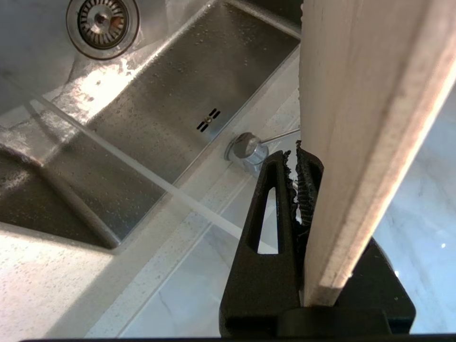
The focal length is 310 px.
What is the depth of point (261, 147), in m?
0.552
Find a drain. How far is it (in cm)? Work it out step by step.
Location: (101, 19)
Edges: (67, 29), (137, 29)
Size in pixels = 137 - 67 = 70 px
Actual size ~ 11.0 cm
Depth = focal length * actual size / size in pixels = 310 * 11.0 / 70 = 48.7 cm
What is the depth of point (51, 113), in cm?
47.8
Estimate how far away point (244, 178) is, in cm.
59.3
